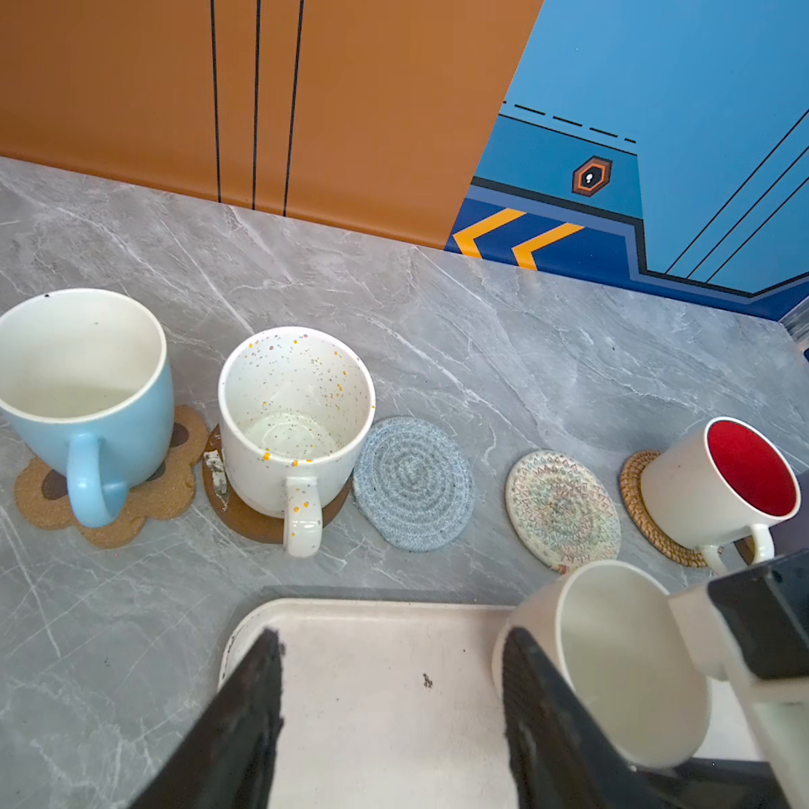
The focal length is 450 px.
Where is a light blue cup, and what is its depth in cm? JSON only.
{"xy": [71, 363], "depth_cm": 27.4}
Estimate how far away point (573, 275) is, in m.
0.64
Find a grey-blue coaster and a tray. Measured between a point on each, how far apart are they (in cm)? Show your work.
Grey-blue coaster: pixel (412, 476), depth ≈ 36.7 cm
Tray: pixel (390, 703), depth ≈ 28.2 cm
Gap across the image ≈ 11.9 cm
Depth gap = 36.7 − 28.2 = 8.5 cm
Distance = √(gap across the image² + depth gap²) = √(11.9² + 8.5²) = 14.6 cm
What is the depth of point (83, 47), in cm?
40.3
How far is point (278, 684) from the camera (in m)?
0.09
